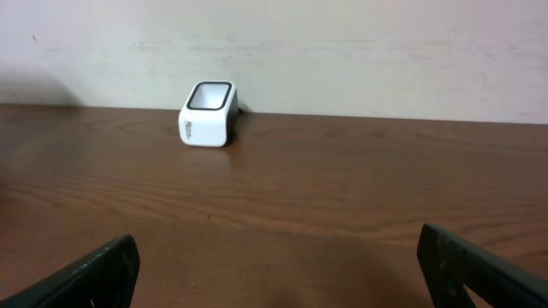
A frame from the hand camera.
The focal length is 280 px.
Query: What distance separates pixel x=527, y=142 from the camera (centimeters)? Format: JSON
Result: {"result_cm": 47.8}
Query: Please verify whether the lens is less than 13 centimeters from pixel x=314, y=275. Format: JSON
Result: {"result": false}
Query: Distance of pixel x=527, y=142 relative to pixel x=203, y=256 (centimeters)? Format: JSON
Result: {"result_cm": 56.2}
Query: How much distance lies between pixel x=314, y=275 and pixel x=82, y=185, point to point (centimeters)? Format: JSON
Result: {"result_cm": 36.4}
